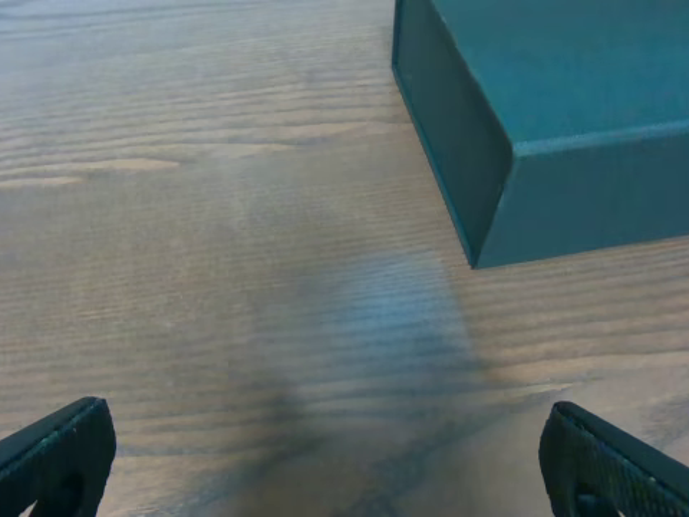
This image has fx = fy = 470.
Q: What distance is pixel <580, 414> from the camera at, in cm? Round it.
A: 9 centimetres.
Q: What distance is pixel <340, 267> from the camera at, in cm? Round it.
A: 24 centimetres.
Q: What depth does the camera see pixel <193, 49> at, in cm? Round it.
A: 37 centimetres.
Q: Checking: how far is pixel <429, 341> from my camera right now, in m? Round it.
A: 0.22 metres.
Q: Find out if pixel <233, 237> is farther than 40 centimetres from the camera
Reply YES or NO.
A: NO.
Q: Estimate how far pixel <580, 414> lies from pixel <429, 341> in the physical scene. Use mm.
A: 130 millimetres.
